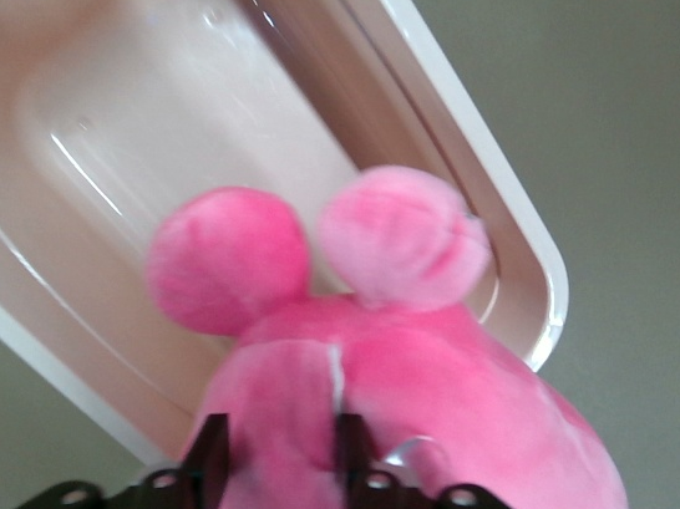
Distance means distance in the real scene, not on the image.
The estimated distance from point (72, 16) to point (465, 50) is 26.8 centimetres.
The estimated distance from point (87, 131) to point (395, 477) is 31.3 centimetres.
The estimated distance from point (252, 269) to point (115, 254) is 19.2 centimetres.
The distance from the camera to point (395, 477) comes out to 11.8 centimetres.
